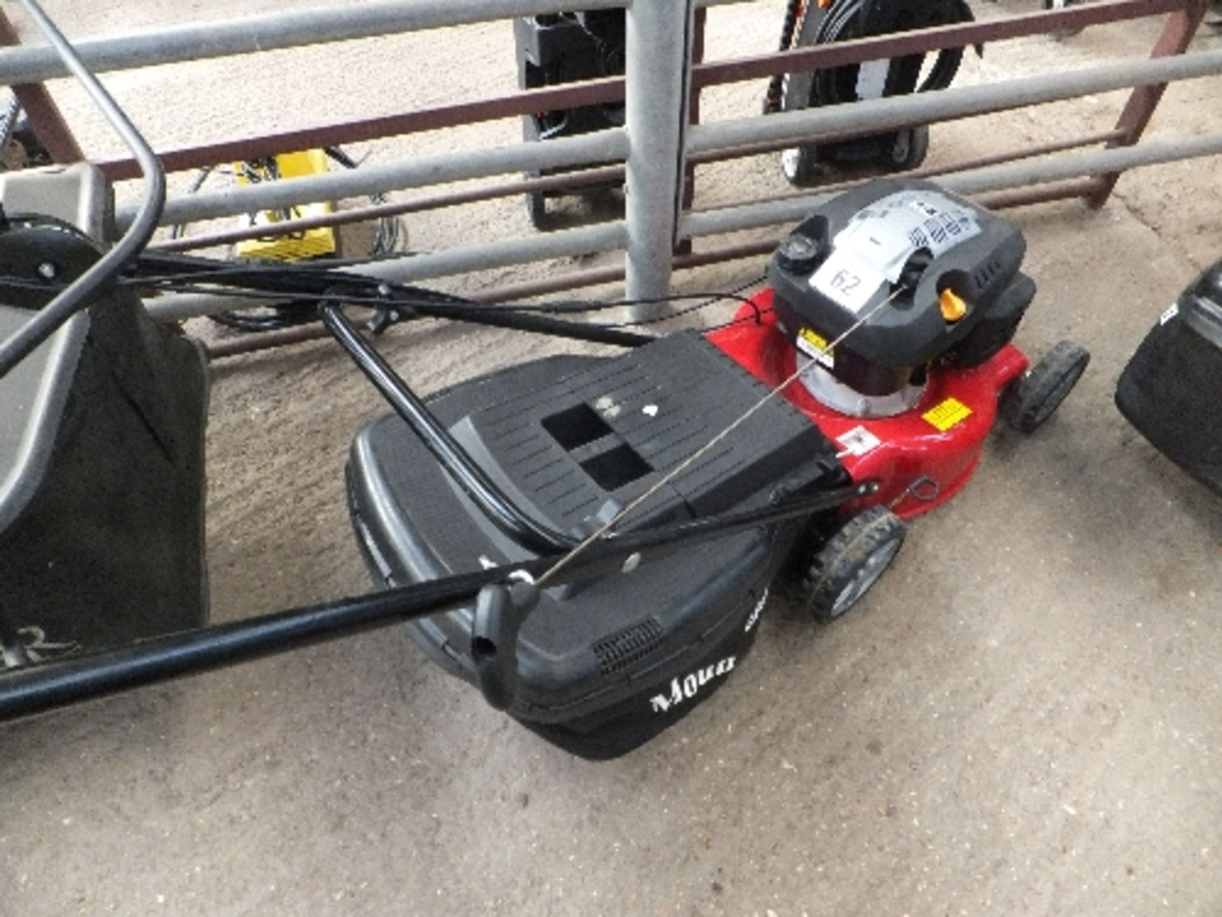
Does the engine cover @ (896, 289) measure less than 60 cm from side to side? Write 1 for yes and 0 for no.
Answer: 1
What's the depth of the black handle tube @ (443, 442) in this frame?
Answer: 143 cm
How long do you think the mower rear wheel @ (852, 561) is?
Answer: 18 cm
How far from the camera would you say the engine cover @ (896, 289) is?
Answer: 171 cm
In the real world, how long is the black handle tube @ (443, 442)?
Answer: 38 cm
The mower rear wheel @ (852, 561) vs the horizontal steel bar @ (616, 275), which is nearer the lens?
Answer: the mower rear wheel
